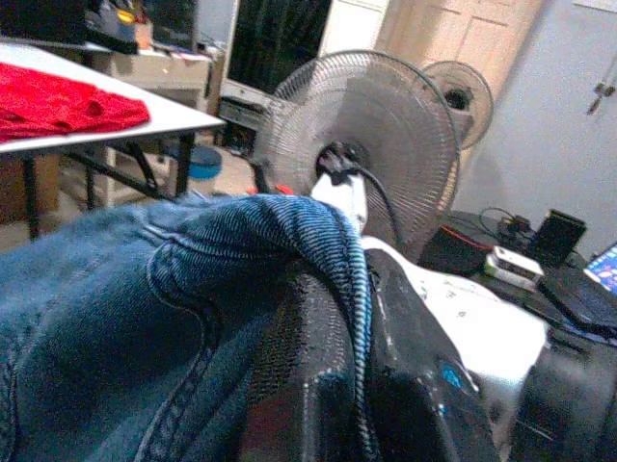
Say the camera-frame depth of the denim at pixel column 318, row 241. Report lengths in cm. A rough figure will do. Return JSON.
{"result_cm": 8}
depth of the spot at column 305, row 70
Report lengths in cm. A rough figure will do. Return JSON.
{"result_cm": 62}
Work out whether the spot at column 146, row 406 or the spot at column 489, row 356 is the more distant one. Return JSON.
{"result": "spot at column 489, row 356"}
